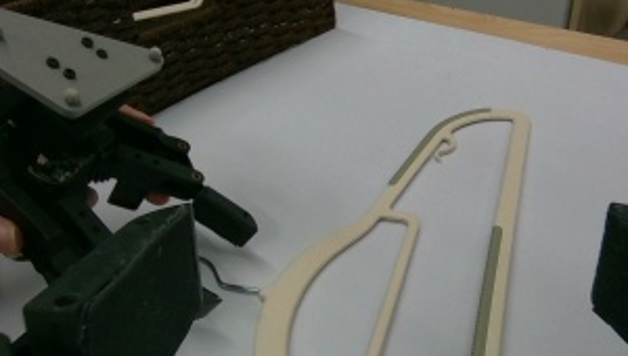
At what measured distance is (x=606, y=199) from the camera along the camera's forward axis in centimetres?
26.4

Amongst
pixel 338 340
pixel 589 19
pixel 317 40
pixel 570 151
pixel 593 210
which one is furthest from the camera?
pixel 589 19

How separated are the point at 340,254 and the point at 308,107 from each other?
7.06 inches

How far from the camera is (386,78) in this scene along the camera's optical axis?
43.0 cm

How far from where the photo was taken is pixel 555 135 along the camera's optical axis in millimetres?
321

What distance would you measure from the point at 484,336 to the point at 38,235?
20.6 centimetres

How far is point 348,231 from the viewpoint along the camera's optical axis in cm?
28.1

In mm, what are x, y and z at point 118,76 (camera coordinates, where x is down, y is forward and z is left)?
(-45, 212, 86)

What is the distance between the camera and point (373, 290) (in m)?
0.25

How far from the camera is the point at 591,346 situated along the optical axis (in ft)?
0.65

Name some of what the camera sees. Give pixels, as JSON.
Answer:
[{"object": "hanger", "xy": [505, 195]}]

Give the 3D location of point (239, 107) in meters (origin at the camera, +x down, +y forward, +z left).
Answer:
(-0.065, 0.433, 0.068)

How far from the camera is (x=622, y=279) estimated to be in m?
0.08

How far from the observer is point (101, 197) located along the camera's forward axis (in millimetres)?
359

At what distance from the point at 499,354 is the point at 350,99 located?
0.864 feet

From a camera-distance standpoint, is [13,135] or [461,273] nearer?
[13,135]

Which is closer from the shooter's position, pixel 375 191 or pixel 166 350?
pixel 166 350

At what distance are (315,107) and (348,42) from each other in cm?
13.7
